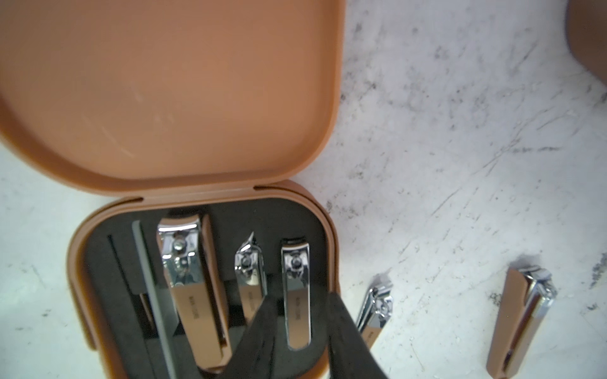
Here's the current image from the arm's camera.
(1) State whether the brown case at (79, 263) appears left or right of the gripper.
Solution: left
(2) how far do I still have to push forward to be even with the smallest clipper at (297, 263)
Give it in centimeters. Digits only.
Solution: 1
